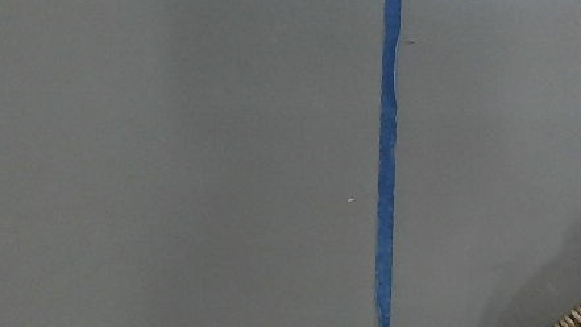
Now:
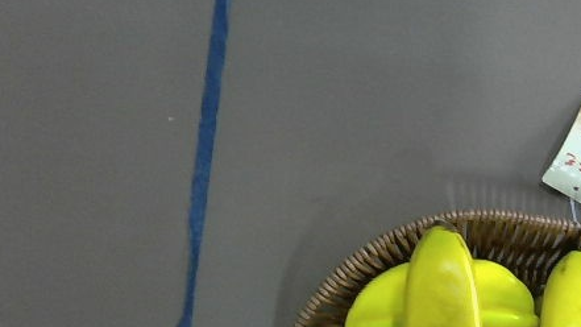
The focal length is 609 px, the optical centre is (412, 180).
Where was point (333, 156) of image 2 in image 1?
[511, 221]
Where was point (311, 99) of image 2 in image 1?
[483, 167]
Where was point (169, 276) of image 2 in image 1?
out of view
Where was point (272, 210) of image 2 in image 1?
[455, 280]
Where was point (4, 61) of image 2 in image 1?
[187, 162]
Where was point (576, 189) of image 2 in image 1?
out of view
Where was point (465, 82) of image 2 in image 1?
out of view
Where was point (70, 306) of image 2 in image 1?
out of view
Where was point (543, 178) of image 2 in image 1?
out of view
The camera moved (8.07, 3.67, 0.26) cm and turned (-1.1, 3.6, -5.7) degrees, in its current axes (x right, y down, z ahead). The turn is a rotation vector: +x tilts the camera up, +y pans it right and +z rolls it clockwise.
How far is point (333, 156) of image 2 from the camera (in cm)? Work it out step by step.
Same point in image 1: (511, 221)
Lens distortion: small
Corrected for the turn = (511, 221) rotated by (1.1, -3.6, 5.7) degrees = (468, 217)
Parallax in x = 468 − 333 = 135 px
Pixels from centre = 468 − 412 = 56 px
Depth = (focal length × move right − pixels from centre × move ahead) ÷ parallax = (609 × 8.07 − 56 × 0.26) ÷ 135 = (4914.63 − 14.56) ÷ 135 = 4900.07 ÷ 135 = 36.3 cm
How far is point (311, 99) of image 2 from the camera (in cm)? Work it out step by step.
Same point in image 1: (483, 167)
Lens distortion: small
Corrected for the turn = (483, 167) rotated by (1.1, -3.6, 5.7) degrees = (446, 161)
Parallax in x = 446 − 311 = 135 px
Pixels from centre = 446 − 412 = 34 px
Depth = (focal length × move right − pixels from centre × move ahead) ÷ parallax = (609 × 8.07 − 34 × 0.26) ÷ 135 = (4914.63 − 8.84) ÷ 135 = 4905.79 ÷ 135 = 36.3 cm
